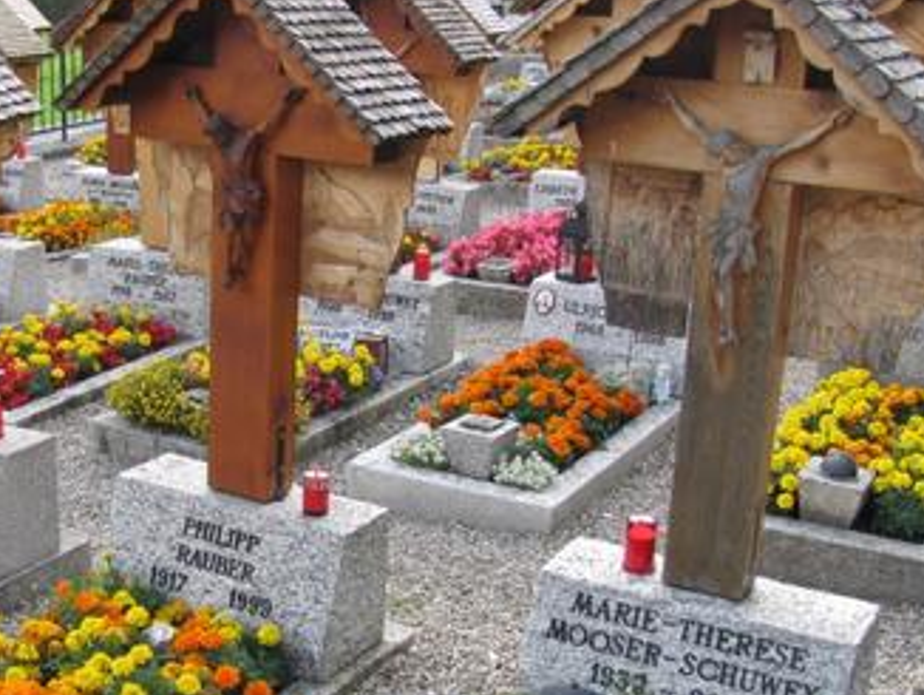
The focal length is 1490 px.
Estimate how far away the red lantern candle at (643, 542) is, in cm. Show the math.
Edges: (643, 515), (637, 576)
Actual size ≈ 26.7 cm
Apparent size = √((643 - 637)² + (576 - 515)²) = 61 px
Distance = focal length · actual size / apparent size = 1490 · 26.7 / 61 = 652.2 cm
